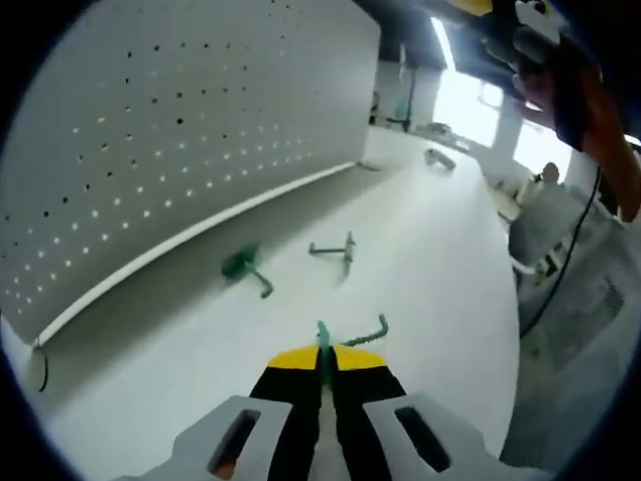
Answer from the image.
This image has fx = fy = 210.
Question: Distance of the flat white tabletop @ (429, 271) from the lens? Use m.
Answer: Roughly 0.203m.

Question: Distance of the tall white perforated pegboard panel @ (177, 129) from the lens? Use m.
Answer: Roughly 0.148m.

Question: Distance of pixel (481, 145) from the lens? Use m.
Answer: Roughly 3.584m.

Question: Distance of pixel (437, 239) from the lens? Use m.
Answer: Roughly 0.256m.

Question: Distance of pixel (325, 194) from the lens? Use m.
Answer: Roughly 0.327m.

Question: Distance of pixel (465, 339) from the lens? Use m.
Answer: Roughly 0.137m.

